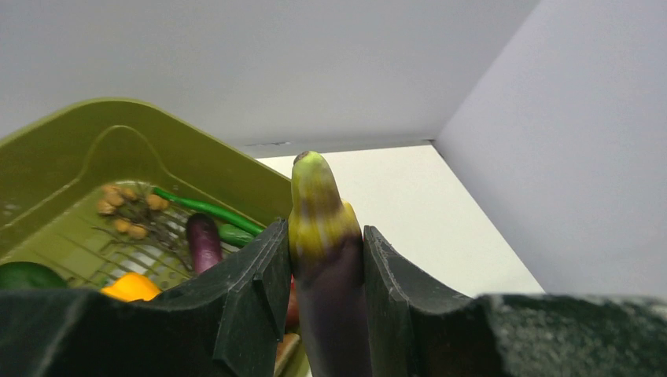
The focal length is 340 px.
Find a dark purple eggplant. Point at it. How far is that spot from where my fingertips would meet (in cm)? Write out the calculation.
Where the fingertips would meet: at (327, 230), depth ≈ 14.9 cm
Dark purple eggplant: at (202, 235), depth ≈ 46.8 cm
Forward = object depth - fingertip depth = 46.8 - 14.9 = 31.9 cm
Right of the fingertips ≈ -18.2 cm
Down from the fingertips ≈ 4.2 cm
Straight-line distance = √(forward² + right² + down²) = √(31.9² + (-18.2)² + 4.2²) = 37.0 cm
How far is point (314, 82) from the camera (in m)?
0.641
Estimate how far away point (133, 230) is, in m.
0.457
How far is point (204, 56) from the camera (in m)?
0.512
